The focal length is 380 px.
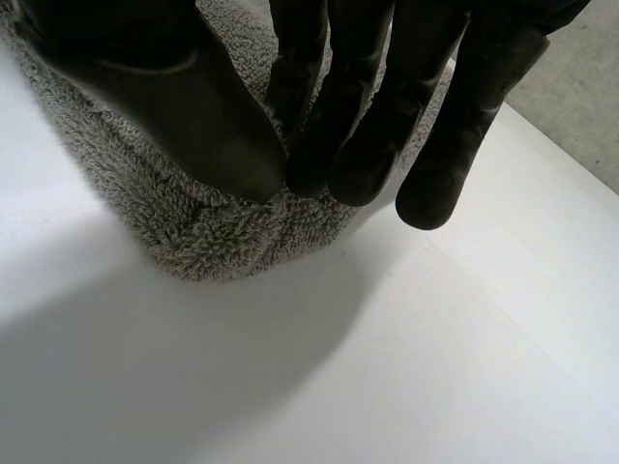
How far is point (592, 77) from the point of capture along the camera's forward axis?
568mm

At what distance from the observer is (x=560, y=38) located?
1.884ft

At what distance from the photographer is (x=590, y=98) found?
577mm

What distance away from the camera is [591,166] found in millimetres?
603

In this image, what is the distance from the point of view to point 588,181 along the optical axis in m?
0.572

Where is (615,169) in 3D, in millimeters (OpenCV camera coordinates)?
(482, -92, 587)

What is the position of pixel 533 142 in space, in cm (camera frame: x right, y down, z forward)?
(34.5, -13.1, 57.4)

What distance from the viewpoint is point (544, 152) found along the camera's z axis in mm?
565

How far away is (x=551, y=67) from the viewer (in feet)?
1.941

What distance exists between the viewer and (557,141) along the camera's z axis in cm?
61.8

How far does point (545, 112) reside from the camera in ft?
2.021
